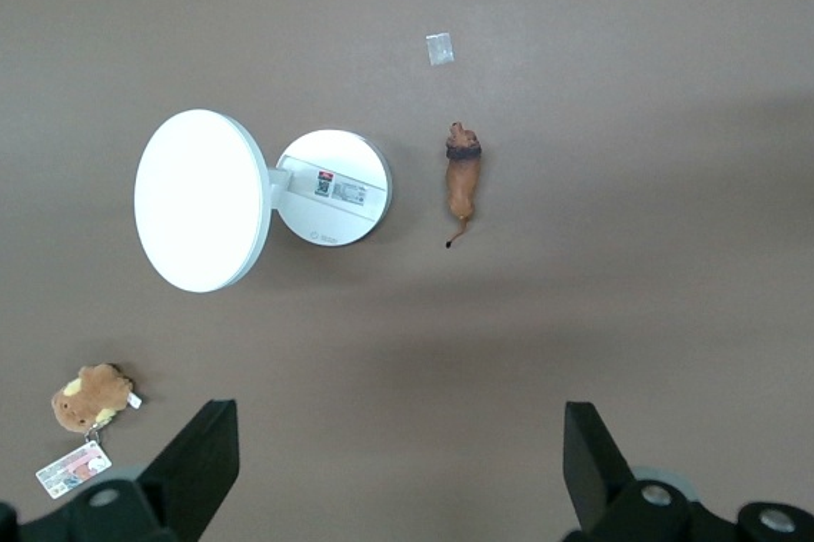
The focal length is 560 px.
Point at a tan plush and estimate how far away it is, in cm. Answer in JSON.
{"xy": [85, 405], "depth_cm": 59.8}
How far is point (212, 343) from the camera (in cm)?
61.6
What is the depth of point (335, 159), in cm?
55.5
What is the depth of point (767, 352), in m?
0.581
